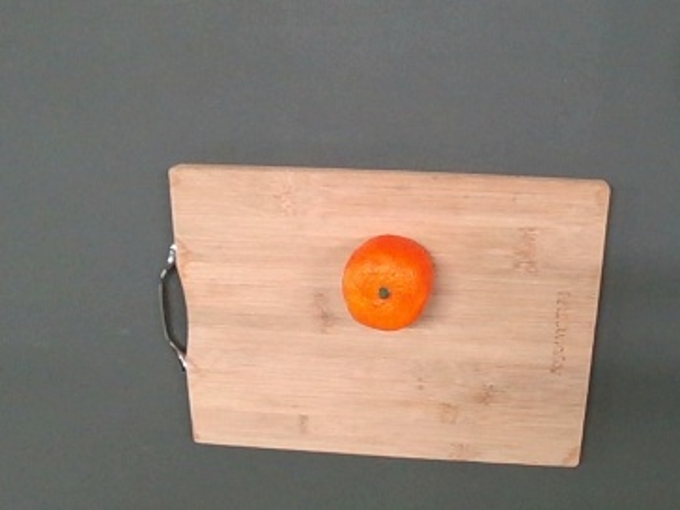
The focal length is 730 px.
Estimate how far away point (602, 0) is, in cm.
50.0
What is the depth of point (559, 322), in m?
0.56
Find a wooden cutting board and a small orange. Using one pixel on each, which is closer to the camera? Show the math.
Wooden cutting board: pixel (482, 383), depth ~ 58.7 cm
Small orange: pixel (391, 271), depth ~ 50.6 cm
Depths: 50.6 < 58.7
Answer: small orange
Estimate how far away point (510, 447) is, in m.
0.60
